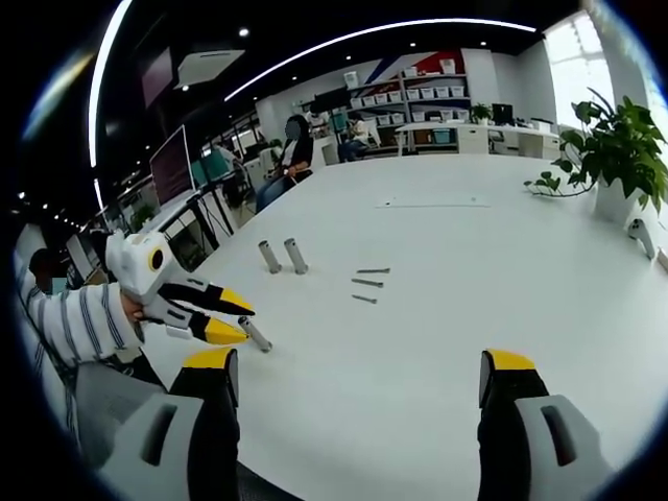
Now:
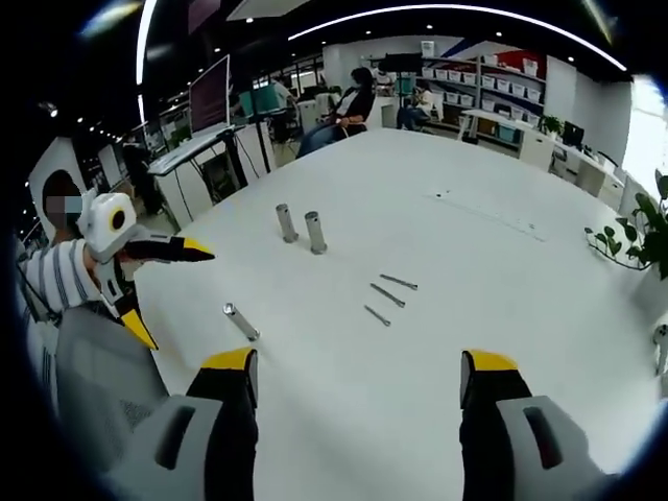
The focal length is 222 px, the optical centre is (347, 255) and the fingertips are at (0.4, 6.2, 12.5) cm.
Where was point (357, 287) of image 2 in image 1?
[341, 286]
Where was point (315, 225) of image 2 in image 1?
[294, 250]
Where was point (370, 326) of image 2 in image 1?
[360, 308]
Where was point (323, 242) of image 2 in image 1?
[304, 264]
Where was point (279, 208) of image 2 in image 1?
[261, 244]
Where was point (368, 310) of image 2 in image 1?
[355, 297]
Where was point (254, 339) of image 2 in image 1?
[268, 350]
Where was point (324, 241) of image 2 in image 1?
[304, 263]
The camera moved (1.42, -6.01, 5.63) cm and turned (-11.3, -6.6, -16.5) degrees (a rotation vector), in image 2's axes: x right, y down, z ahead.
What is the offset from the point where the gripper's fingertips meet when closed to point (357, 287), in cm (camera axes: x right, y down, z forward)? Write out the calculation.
Same point in image 1: (341, 286)
Lens distortion: small
Corrected for the turn = (341, 286) rotated by (11.3, 6.6, 16.5) degrees = (364, 243)
Parallax in y = 243 − 287 = -44 px
Pixels from centre = 243 − 255 = -12 px
Depth = (focal length × move down − pixels from centre × move ahead) ÷ parallax = (222 × (-6.01) − (-12) × 5.63) ÷ (-44) = (-1334.22 − (-67.56)) ÷ (-44) = -1266.66 ÷ (-44) = 28.8 cm
Right of the camera = (x − centre x) × depth ÷ focal length = (357 − 347) × 28.8 ÷ 222 = 1.3 cm
Down from the camera = (y − centre y) × depth ÷ focal length = (287 − 255) × 28.8 ÷ 222 = 4.2 cm
From the fingertips = (right, down, depth) − fingertips = (1.3, 4.2, 28.8) − (0.4, 6.2, 12.5) = (0.9, -2.0, 16.3) cm
Would closing now pinch that exact spot? no
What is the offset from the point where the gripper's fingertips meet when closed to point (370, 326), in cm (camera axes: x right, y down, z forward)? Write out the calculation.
Same point in image 1: (360, 308)
Lens distortion: small
Corrected for the turn = (360, 308) rotated by (11.3, 6.6, 16.5) degrees = (376, 269)
Parallax in y = 269 − 326 = -57 px
Pixels from centre = 269 − 255 = 14 px
Depth = (focal length × move down − pixels from centre × move ahead) ÷ parallax = (222 × (-6.01) − 14 × 5.63) ÷ (-57) = (-1334.22 − 78.82) ÷ (-57) = -1413.04 ÷ (-57) = 24.8 cm
Right of the camera ≈ 2.7 cm
Down from the camera ≈ 8.2 cm
From the fingertips = (right, down, depth) − fingertips = (2.7, 8.2, 24.8) − (0.4, 6.2, 12.5) = (2.3, 2.0, 12.3) cm
Would closing now pinch that exact spot? no
